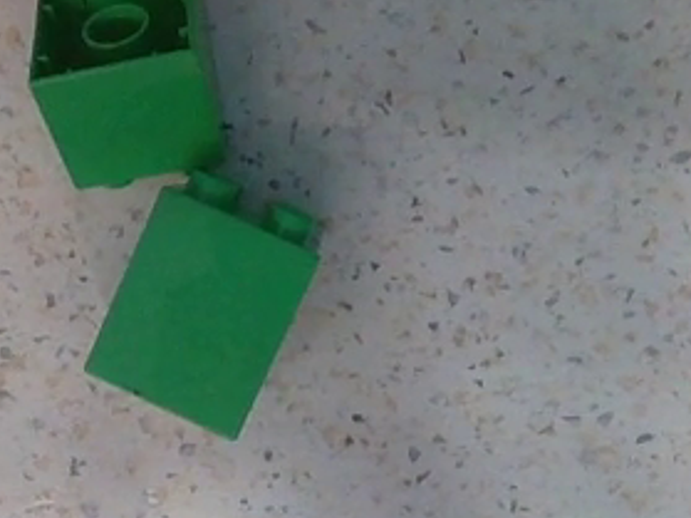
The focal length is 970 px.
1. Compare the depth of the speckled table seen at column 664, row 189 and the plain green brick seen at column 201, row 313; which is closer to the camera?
The closer one is the plain green brick.
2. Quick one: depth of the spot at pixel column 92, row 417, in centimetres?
The camera is 21.0 cm from the spot at pixel column 92, row 417.
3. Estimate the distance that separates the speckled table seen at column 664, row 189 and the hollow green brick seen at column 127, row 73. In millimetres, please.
Estimated: 112 mm.
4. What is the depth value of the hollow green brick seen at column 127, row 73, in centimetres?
The depth is 17.3 cm.
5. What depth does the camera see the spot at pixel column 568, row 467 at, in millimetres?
Somewhere near 213 mm.
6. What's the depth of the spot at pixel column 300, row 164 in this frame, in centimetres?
That's 20.6 cm.
